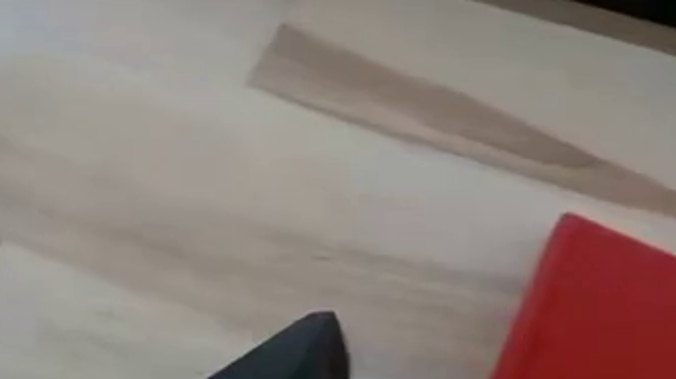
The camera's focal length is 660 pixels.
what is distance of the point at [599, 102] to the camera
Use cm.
12.8 centimetres
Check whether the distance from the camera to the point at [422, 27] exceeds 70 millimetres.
yes
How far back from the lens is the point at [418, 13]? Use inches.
5.7 inches
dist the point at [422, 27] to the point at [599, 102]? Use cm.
4.0 centimetres
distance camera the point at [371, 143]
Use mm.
128 millimetres
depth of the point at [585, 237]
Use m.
0.092 metres
